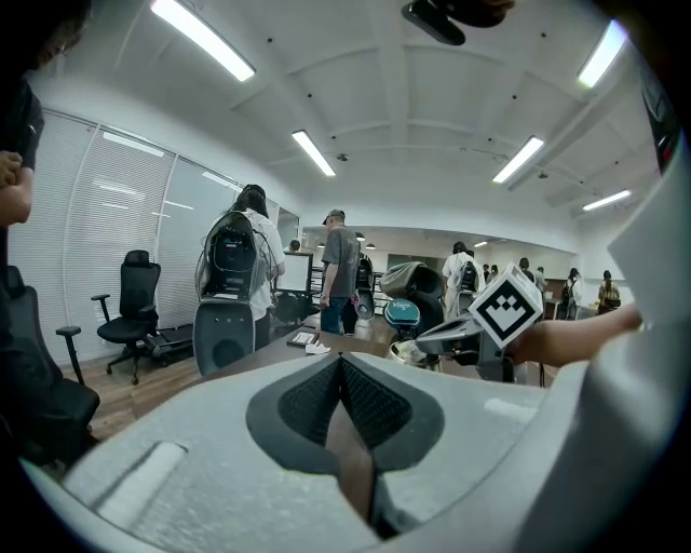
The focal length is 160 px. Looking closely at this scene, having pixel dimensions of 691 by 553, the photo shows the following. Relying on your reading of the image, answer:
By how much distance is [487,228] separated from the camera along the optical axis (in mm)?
3047

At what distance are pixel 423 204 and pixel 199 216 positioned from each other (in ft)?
14.265

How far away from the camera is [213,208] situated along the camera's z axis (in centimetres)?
192.7

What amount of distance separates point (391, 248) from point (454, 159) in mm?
2989

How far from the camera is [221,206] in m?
2.062

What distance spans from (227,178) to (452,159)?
4459mm

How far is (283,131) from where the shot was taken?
7.764 ft

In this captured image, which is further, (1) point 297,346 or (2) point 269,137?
(2) point 269,137

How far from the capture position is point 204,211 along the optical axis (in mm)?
1803

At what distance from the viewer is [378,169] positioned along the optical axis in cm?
367.2

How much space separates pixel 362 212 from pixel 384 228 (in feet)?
2.286

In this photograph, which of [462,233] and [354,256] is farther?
[462,233]

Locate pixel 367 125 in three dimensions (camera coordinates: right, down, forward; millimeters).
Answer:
(443, -2766, 2368)

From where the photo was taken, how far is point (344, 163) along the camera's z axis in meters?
3.555

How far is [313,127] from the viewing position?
2.384 m

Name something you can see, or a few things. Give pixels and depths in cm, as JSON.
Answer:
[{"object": "pale tea bag", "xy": [412, 351], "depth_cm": 25.9}]

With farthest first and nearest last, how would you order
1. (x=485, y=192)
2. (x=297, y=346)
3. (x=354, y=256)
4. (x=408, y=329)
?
(x=485, y=192), (x=354, y=256), (x=297, y=346), (x=408, y=329)

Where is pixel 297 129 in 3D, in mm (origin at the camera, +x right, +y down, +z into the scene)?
(-858, -2721, 2363)
